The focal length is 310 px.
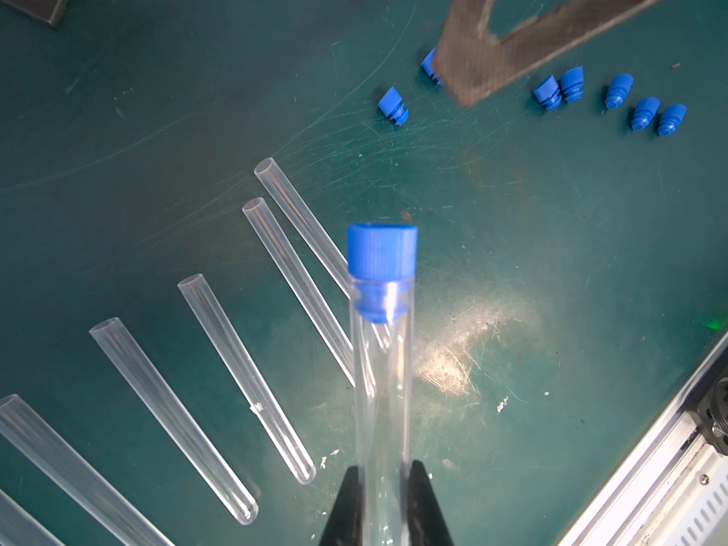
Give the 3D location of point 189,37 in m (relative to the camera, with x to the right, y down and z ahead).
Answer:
(-0.109, -0.139, 0.205)

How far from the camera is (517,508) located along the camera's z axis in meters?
0.242

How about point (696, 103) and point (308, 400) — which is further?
point (696, 103)

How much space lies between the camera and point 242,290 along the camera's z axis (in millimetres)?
209

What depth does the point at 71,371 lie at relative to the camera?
7.64 inches

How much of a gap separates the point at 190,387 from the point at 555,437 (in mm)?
287

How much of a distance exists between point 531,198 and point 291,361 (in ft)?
0.724

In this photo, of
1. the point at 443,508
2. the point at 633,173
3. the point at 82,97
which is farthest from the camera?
the point at 633,173

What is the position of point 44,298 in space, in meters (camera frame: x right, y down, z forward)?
(-0.187, 0.014, 0.192)

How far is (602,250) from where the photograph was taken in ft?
0.833

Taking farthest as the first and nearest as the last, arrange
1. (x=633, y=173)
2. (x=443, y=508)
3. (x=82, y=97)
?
(x=633, y=173)
(x=443, y=508)
(x=82, y=97)

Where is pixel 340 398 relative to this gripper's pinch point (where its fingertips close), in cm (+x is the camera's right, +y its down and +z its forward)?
(-2.3, 3.1, 12.6)

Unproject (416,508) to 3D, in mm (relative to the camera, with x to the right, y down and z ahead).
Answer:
(13, 53, 71)

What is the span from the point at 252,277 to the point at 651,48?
383 millimetres

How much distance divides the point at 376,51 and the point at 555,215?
0.605 ft

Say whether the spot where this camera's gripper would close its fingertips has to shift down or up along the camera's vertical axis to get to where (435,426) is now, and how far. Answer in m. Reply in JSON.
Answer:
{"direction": "down", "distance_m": 0.059}

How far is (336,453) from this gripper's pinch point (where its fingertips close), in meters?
0.146

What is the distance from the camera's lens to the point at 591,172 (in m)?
0.252

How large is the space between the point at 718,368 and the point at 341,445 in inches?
14.04

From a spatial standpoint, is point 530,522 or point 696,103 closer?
point 530,522

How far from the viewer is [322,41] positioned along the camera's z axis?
217mm

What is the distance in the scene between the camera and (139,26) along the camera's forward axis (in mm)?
201

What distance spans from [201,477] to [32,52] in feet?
0.849

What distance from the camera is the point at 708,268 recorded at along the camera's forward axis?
0.272 m

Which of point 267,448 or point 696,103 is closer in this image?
point 267,448

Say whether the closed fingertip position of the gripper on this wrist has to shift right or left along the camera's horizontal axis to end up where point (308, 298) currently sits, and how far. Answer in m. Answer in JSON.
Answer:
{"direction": "left", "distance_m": 0.044}

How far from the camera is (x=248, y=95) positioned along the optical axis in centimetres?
21.0
